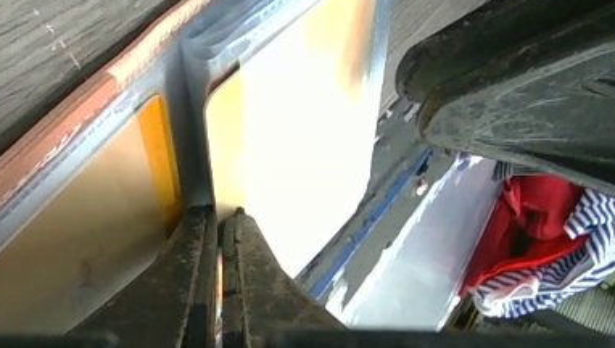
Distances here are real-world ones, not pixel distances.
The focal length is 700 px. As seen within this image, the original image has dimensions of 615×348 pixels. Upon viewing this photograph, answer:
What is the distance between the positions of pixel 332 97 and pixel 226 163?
41 millimetres

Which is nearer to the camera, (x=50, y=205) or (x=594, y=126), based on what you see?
(x=50, y=205)

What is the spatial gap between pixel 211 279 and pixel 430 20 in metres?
0.192

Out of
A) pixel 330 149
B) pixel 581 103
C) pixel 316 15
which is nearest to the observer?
pixel 316 15

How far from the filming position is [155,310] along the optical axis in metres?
0.089

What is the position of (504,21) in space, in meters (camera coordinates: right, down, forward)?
(0.045, -0.036, 0.166)

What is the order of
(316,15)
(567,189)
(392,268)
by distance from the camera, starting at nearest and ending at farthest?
(316,15) → (392,268) → (567,189)

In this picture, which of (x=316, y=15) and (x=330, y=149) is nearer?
(x=316, y=15)

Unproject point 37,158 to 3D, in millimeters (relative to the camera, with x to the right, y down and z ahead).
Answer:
(-40, -2, 98)

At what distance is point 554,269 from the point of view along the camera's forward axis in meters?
0.811

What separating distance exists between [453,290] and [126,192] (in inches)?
28.52

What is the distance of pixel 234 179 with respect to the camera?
0.141 meters

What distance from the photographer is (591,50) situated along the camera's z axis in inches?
5.82

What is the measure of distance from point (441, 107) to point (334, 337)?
0.124 m

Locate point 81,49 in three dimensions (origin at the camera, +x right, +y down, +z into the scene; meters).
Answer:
(-0.035, -0.019, 0.104)

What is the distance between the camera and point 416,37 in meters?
0.265

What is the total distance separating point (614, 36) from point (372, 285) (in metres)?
0.243

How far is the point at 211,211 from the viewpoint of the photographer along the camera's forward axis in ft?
0.457

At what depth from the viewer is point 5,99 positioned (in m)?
0.094

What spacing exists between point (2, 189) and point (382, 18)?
0.351 ft

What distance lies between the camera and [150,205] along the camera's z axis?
0.417 ft

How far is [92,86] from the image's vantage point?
10.6cm
